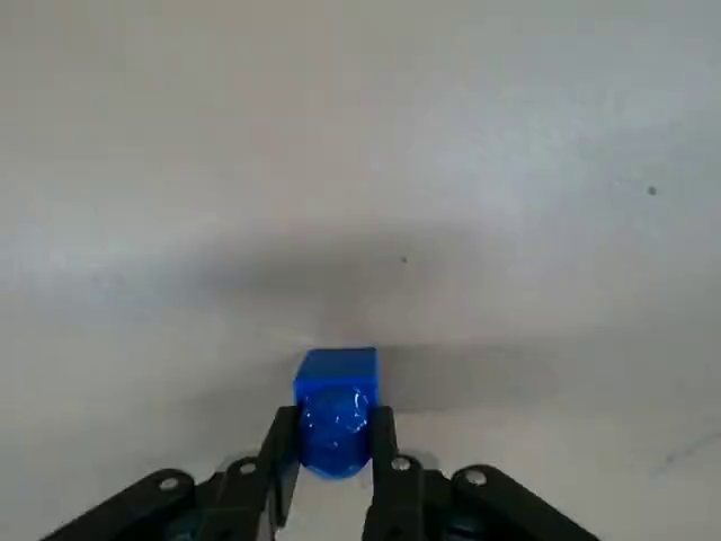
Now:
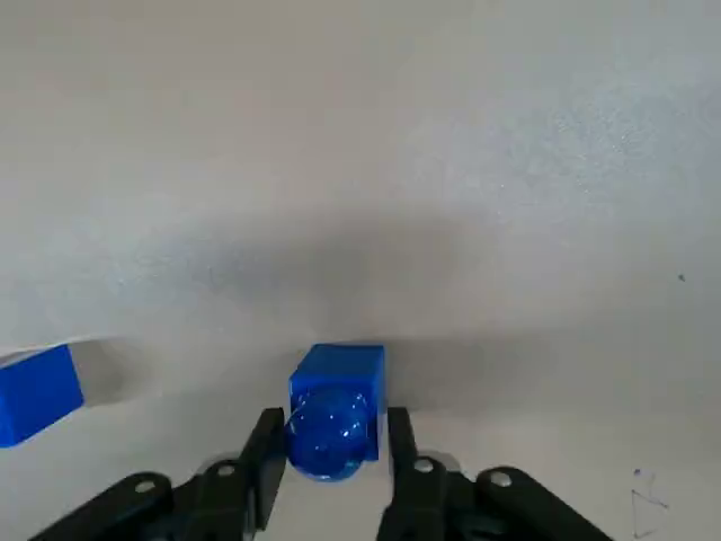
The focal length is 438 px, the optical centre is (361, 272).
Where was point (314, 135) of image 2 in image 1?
[91, 131]
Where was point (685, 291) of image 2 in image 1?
[410, 276]
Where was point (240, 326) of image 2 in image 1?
[33, 301]
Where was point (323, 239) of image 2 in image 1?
[102, 224]
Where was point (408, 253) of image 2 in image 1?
[174, 237]
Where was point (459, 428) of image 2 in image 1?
[224, 399]
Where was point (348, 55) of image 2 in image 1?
[117, 60]
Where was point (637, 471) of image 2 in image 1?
hidden
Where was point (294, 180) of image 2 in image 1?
[75, 170]
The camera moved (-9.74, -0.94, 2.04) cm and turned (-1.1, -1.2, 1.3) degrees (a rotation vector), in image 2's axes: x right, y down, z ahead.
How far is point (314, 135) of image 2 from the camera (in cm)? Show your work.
Same point in image 1: (91, 131)
Lens distortion: small
Without the rotation = (91, 131) rotated by (1.1, 1.2, -1.3) degrees = (99, 130)
Disparity in x = 99 - 314 = -215 px
Pixels from centre = 99 - 361 = -262 px
Depth = (focal length * move right - pixels from centre * move ahead) / disparity = (438 * (-9.74) - (-262) * 2.04) / (-215) = (-4266.12 - (-534.48)) / (-215) = -3731.64 / (-215) = 17.4 cm
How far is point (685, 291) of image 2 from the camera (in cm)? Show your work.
Same point in image 1: (410, 276)
Lens distortion: small
Without the rotation = (410, 276) rotated by (1.1, 1.2, -1.3) degrees = (419, 266)
Disparity in x = 419 - 685 = -266 px
Pixels from centre = 419 - 361 = 58 px
Depth = (focal length * move right - pixels from centre * move ahead) / disparity = (438 * (-9.74) - 58 * 2.04) / (-266) = (-4266.12 - 118.32) / (-266) = -4384.44 / (-266) = 16.5 cm
